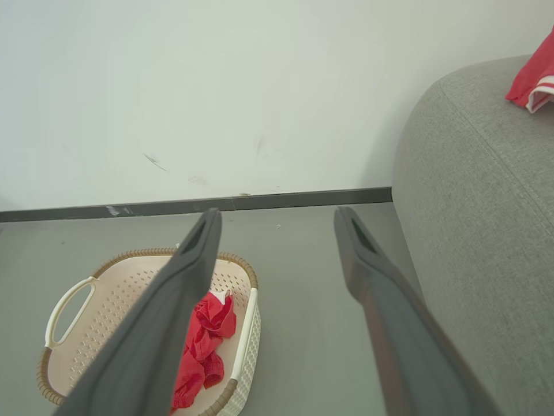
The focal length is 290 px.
Operator: How far off is the point at <128, 133> from whoever took this picture? (in centimetres) Reply in plain English.
Robot: Approximately 60.1 cm.
Operator: The point at <101, 69> closer than 120 cm to the lens?
Robot: Yes.
Operator: How far is the point at <390, 281> from where the picture was taken? (in centimetres) Reply in plain English.
Robot: About 7.6 cm.
Operator: distance camera the point at <514, 392>
(in centimetres) Reply in plain English.
Robot: 21.4 cm from the camera.
Operator: checking depth order, the point at <111, 25> or the point at <116, 168> nearer the camera? Reply in plain English.
Robot: Closer: the point at <111, 25>
